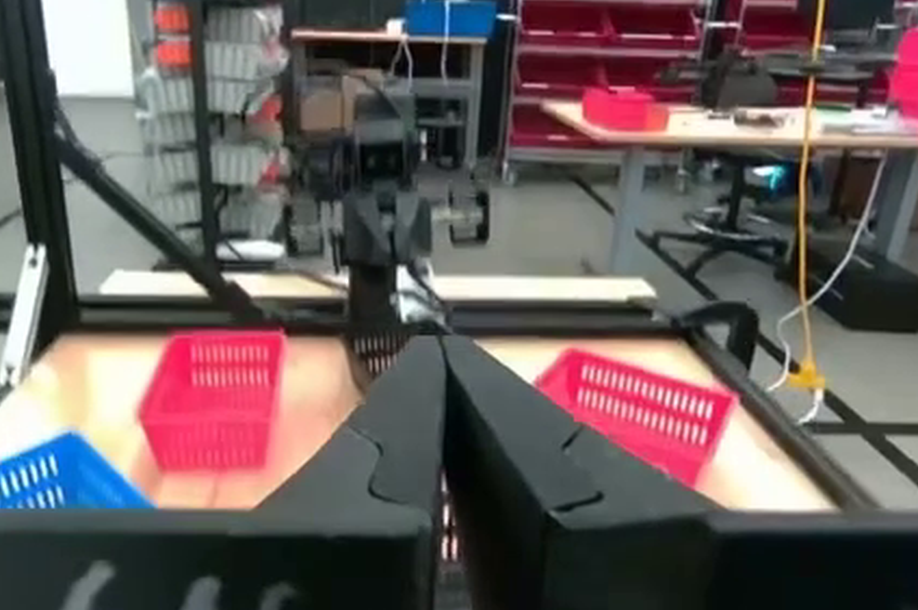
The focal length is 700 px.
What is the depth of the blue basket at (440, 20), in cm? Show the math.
Real size: about 51.3 cm
Edge pixels: (405, 16), (494, 20)
Size in the image = sqrt((494 - 405)^2 + (20 - 16)^2) = 89 px
Depth = focal length * real size / size in the image = 700 * 51.3 / 89 = 403.5 cm
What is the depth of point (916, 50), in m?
2.390
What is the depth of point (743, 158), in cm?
338.1
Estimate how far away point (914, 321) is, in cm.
261.9
